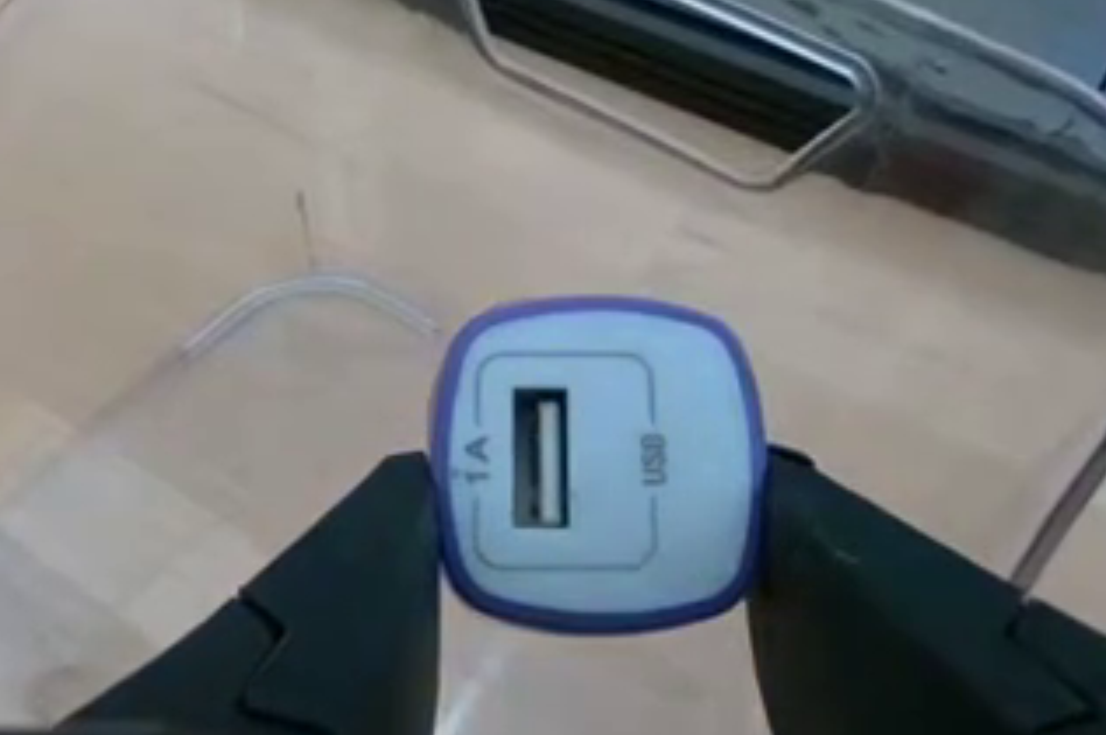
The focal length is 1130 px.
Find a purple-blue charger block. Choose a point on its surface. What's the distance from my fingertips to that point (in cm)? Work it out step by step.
Where the fingertips would meet: pixel (586, 497), depth ≈ 10.9 cm
Purple-blue charger block: pixel (600, 463), depth ≈ 9.7 cm
Forward = object depth - fingertip depth = 9.7 - 10.9 = -1.2 cm
Right of the fingertips ≈ 0.0 cm
Down from the fingertips ≈ -0.5 cm
Total distance = sqrt(forward^2 + right^2 + down^2) = sqrt((-1.2)^2 + 0.0^2 + (-0.5)^2) = 1.3 cm
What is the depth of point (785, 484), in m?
0.096
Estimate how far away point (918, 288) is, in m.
0.260
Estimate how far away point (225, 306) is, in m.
0.251
